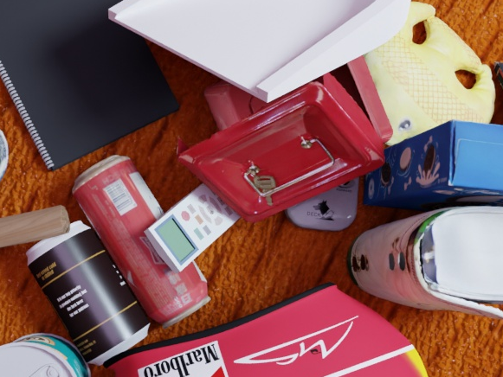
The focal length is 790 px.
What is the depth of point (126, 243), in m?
0.744
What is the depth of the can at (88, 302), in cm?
76.6
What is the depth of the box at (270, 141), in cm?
75.7
